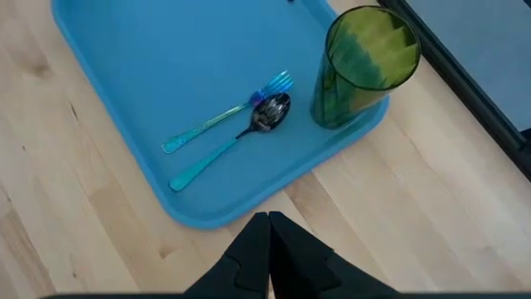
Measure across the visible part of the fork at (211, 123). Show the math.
Physical size ≈ 21.0 cm
Opposite edges: (165, 151), (291, 77)
Apparent size = √((291 - 165)² + (151 - 77)²) = 146 px
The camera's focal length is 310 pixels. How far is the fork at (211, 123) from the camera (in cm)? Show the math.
Depth = focal length × physical size / apparent size = 310 × 21.0 / 146 = 44.6 cm
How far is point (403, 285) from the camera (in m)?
0.40
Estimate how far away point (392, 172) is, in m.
0.43
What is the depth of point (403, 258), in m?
0.41
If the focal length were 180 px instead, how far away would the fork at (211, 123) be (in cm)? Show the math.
Depth = focal length × physical size / apparent size = 180 × 21.0 / 146 = 25.9 cm
